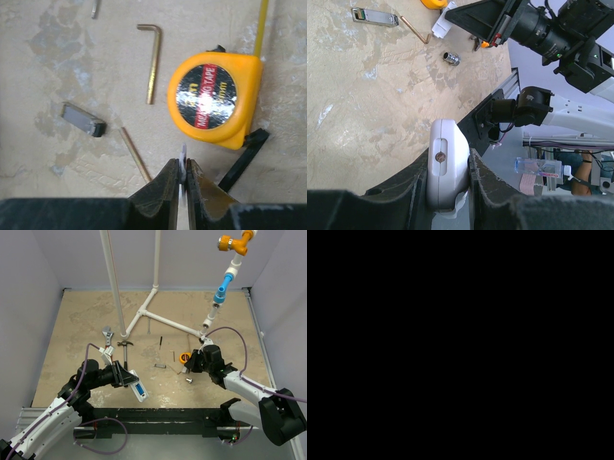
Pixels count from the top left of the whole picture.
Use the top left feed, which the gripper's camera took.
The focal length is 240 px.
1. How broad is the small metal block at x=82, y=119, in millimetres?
16 mm
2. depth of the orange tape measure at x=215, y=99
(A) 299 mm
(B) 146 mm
B
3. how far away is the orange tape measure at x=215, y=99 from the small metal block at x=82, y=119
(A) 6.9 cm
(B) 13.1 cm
B
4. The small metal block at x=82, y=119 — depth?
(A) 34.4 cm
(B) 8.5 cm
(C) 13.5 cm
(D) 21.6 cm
D
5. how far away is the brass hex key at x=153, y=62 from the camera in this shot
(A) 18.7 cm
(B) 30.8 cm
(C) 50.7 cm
A
